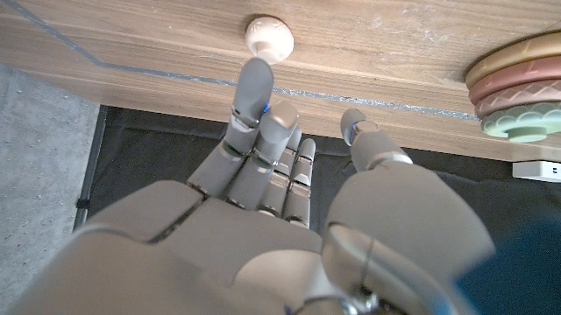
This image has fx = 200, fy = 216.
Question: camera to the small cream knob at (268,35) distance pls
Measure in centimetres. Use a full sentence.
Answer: From the lens, the small cream knob at (268,35) is about 19.3 cm away.

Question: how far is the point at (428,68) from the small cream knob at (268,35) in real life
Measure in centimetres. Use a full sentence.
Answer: The point at (428,68) lies at a distance from the small cream knob at (268,35) of about 19.3 cm.

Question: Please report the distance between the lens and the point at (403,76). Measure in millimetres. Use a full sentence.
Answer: The depth of the point at (403,76) is 257 mm.

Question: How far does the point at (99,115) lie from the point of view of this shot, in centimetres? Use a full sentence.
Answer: The point at (99,115) is at a depth of 57.8 cm.

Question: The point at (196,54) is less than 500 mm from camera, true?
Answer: yes

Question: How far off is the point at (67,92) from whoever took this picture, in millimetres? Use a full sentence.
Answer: From the lens, the point at (67,92) is about 482 mm away.

